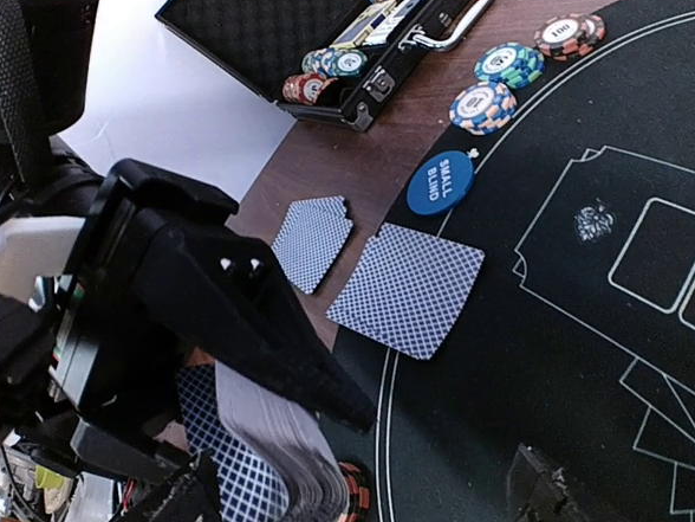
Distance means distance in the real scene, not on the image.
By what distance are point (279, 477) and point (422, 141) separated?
254 mm

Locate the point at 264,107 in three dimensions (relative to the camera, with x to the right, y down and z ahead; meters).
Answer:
(-0.119, -0.217, 0.531)

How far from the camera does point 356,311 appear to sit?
241 millimetres

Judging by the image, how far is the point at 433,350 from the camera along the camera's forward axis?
0.19m

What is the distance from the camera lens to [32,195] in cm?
11.3

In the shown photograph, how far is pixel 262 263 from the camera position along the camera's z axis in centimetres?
13.7

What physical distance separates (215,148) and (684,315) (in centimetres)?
54.3

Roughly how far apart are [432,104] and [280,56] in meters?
0.29

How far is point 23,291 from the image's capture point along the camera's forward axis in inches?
3.35

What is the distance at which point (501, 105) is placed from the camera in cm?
22.2

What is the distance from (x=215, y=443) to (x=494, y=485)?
10.9 cm

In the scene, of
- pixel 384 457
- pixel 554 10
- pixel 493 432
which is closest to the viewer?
pixel 493 432

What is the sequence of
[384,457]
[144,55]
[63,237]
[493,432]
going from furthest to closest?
[144,55] > [384,457] > [493,432] > [63,237]

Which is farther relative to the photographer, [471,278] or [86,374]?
[471,278]

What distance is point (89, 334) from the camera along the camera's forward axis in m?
0.10

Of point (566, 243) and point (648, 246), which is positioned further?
point (566, 243)

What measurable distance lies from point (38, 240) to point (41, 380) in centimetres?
5.2

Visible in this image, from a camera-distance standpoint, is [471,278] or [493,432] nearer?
[493,432]

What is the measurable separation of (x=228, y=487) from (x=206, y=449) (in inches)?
0.68

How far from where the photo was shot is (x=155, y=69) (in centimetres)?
45.4

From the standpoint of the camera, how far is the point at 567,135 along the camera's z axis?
18.9 cm

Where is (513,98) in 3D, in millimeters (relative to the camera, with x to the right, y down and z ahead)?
(105, -103, 226)

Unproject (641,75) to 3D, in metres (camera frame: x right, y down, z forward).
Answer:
(0.163, -0.104, 0.165)
